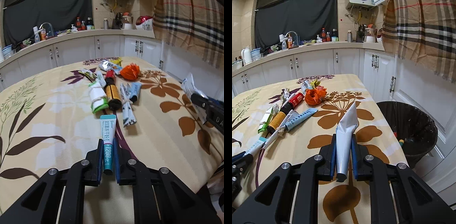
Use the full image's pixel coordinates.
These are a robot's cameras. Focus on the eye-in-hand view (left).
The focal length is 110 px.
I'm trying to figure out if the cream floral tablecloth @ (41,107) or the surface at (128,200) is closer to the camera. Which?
surface at (128,200)
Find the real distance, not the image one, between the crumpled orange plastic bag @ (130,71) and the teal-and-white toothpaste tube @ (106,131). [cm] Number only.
17.4
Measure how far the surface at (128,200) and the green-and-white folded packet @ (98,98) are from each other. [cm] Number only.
14.8
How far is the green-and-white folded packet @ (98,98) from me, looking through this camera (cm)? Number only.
16.8
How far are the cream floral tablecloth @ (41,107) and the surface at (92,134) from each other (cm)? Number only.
14.1
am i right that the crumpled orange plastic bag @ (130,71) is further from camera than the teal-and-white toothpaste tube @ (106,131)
Yes
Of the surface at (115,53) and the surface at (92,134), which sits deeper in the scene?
surface at (115,53)
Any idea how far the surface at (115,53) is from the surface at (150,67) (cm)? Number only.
93.5
